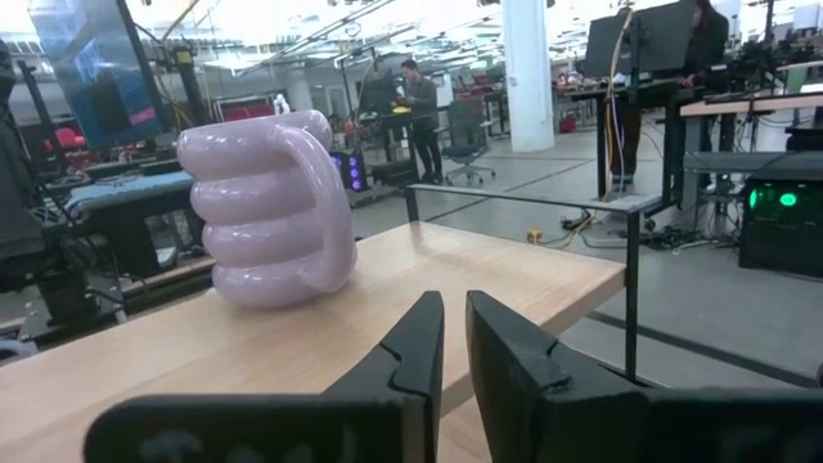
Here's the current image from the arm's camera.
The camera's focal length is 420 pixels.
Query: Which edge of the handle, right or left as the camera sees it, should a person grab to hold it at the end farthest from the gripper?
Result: Left
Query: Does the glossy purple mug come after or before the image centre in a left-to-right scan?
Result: Before
